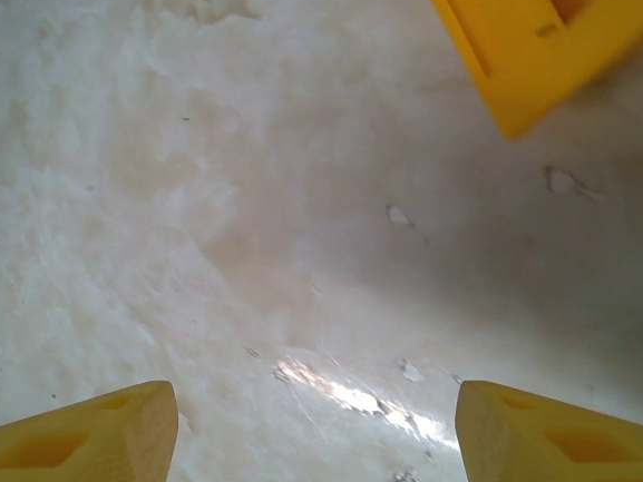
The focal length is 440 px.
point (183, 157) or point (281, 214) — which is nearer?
point (281, 214)

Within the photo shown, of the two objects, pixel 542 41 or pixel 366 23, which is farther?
pixel 366 23

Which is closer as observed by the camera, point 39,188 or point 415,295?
point 415,295

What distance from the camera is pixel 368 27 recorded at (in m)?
0.161

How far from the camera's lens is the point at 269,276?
0.599 feet

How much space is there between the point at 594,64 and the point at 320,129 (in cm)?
10.1

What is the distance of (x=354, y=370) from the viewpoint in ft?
0.537

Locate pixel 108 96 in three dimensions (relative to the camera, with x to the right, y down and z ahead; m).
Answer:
(-0.116, -0.079, 0.234)

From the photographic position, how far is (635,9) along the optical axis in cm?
7.9

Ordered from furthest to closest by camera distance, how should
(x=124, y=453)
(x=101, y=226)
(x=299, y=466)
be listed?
(x=101, y=226)
(x=299, y=466)
(x=124, y=453)

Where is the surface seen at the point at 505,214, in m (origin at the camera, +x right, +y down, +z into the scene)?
(0.058, -0.008, 0.139)

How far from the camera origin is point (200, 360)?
0.660ft

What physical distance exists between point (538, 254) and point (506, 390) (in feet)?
0.208

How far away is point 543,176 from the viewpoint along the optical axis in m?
0.133

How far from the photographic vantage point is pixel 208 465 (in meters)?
0.198

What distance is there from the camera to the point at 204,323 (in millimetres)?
200

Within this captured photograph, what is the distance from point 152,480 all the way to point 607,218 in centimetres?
13.2

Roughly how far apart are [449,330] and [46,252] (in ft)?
0.792

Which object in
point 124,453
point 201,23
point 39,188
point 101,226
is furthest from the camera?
point 39,188

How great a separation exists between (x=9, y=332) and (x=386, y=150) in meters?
0.277

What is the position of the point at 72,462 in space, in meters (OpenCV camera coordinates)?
(-0.035, 0.031, 0.060)

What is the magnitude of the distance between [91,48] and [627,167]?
0.261 m

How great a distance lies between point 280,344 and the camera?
180 mm
